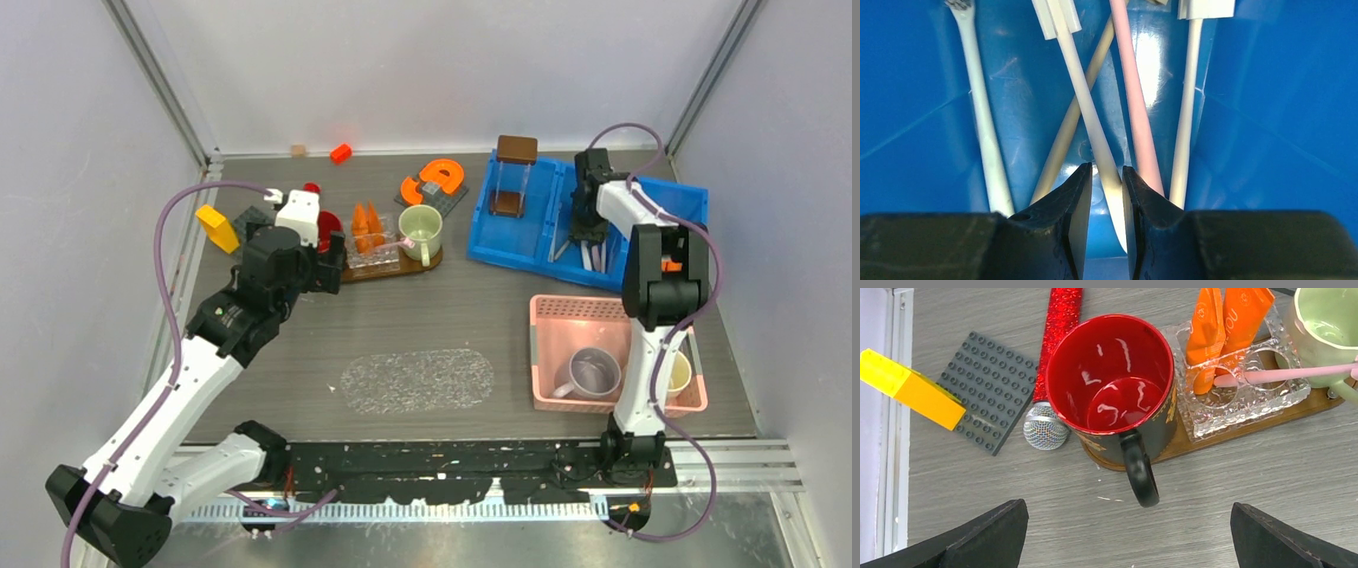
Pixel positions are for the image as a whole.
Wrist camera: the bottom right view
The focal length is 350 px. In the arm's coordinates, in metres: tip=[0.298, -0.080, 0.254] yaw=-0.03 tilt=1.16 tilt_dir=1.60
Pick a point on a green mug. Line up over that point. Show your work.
Green mug: pixel (1347, 310)
Where the gripper would land: (1161, 543)
Error right in the image: about 0.188 m
Error up in the image: about 0.213 m
Image right, in the arm's axes = (cos(yaw), sin(yaw)) = (cos(-0.03), sin(-0.03)) = (1.000, -0.030)
Image up, in the arm's axes = (-sin(yaw), cos(yaw)) = (0.030, 1.000)
Move = error right * image right + error up * image up = 0.188 * (1.000, -0.030) + 0.213 * (0.030, 1.000) = (0.194, 0.207) m
Target = tip + move = (0.298, -0.080) + (0.194, 0.207) = (0.492, 0.127) m
Distance to move = sqrt(0.194^2 + 0.207^2) = 0.284 m
Already lined up (within 0.02 m)? 0.284 >= 0.02, so no
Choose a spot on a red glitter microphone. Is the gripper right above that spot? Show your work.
Red glitter microphone: pixel (1062, 318)
Where the gripper would land: (1161, 543)
Error right in the image: about -0.110 m
Error up in the image: about 0.262 m
Image right, in the arm's axes = (cos(yaw), sin(yaw)) = (cos(-0.03), sin(-0.03)) = (1.000, -0.030)
Image up, in the arm's axes = (-sin(yaw), cos(yaw)) = (0.030, 1.000)
Move = error right * image right + error up * image up = -0.110 * (1.000, -0.030) + 0.262 * (0.030, 1.000) = (-0.102, 0.265) m
Target = tip + move = (0.298, -0.080) + (-0.102, 0.265) = (0.196, 0.185) m
Distance to move = sqrt((-0.102)^2 + 0.265^2) = 0.284 m
Lined up (within 0.02 m)? 0.284 >= 0.02, so no
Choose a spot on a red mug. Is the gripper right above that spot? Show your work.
Red mug: pixel (1114, 375)
Where the gripper would land: (1161, 543)
Error right in the image: about -0.042 m
Error up in the image: about 0.168 m
Image right, in the arm's axes = (cos(yaw), sin(yaw)) = (cos(-0.03), sin(-0.03)) = (1.000, -0.030)
Image up, in the arm's axes = (-sin(yaw), cos(yaw)) = (0.030, 1.000)
Move = error right * image right + error up * image up = -0.042 * (1.000, -0.030) + 0.168 * (0.030, 1.000) = (-0.037, 0.169) m
Target = tip + move = (0.298, -0.080) + (-0.037, 0.169) = (0.261, 0.089) m
Distance to move = sqrt((-0.037)^2 + 0.169^2) = 0.173 m
Lined up (within 0.02 m)? 0.173 >= 0.02, so no
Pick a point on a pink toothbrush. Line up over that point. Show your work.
Pink toothbrush: pixel (1310, 371)
Where the gripper would land: (1161, 543)
Error right in the image: about 0.122 m
Error up in the image: about 0.115 m
Image right, in the arm's axes = (cos(yaw), sin(yaw)) = (cos(-0.03), sin(-0.03)) = (1.000, -0.030)
Image up, in the arm's axes = (-sin(yaw), cos(yaw)) = (0.030, 1.000)
Move = error right * image right + error up * image up = 0.122 * (1.000, -0.030) + 0.115 * (0.030, 1.000) = (0.125, 0.111) m
Target = tip + move = (0.298, -0.080) + (0.125, 0.111) = (0.423, 0.031) m
Distance to move = sqrt(0.125^2 + 0.111^2) = 0.167 m
Already lined up (within 0.02 m)? 0.167 >= 0.02, so no
